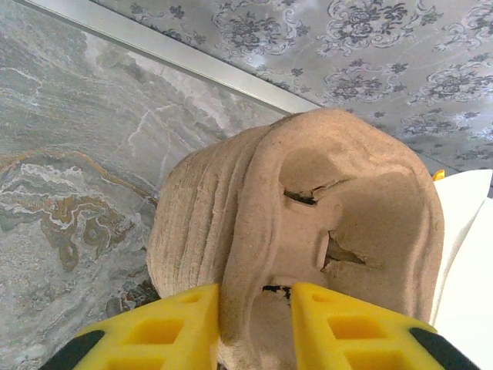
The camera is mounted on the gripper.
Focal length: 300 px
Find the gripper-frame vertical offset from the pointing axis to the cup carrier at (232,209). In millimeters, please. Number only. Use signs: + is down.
-20

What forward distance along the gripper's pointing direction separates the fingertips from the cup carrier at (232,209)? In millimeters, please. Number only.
20

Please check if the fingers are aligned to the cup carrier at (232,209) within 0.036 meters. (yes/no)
Yes

